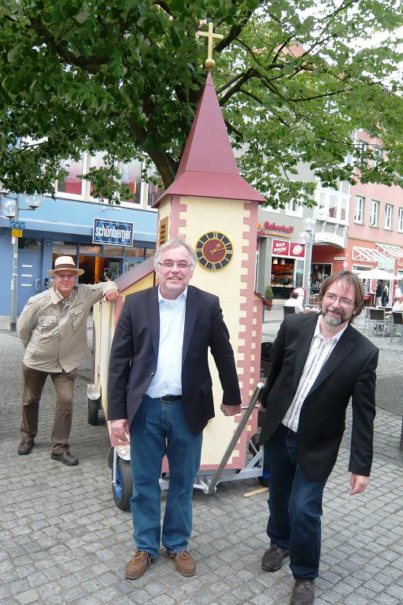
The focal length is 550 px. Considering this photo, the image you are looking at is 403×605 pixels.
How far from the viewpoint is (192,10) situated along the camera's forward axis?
6363 mm

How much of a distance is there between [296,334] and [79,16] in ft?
11.7

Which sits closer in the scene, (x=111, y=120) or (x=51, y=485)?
(x=51, y=485)

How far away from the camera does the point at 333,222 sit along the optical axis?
112ft

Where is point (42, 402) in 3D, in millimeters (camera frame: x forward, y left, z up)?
(7695, 2239, -1417)

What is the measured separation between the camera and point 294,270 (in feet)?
103

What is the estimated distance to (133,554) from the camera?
346 centimetres

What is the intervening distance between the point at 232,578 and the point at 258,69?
24.8ft

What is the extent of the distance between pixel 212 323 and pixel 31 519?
2.11m

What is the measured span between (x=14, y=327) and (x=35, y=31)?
10.1 metres

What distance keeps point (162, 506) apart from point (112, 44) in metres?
4.79

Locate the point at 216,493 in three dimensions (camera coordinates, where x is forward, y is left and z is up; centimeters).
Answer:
(462, -12, -162)

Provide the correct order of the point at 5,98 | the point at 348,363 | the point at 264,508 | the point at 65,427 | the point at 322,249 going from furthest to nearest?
the point at 322,249 > the point at 5,98 > the point at 65,427 > the point at 264,508 > the point at 348,363

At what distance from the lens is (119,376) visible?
10.3ft

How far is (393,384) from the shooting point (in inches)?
402

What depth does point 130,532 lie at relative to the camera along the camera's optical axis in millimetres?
3852

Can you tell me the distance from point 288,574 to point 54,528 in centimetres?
166

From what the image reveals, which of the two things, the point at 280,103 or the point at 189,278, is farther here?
the point at 280,103

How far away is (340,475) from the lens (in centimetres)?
530

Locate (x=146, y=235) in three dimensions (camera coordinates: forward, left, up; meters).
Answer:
(22.78, 2.29, 2.81)

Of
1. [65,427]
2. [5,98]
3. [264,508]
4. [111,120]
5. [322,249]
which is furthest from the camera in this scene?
[322,249]

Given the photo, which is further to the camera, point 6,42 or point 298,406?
point 6,42

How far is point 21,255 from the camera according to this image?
63.2 feet
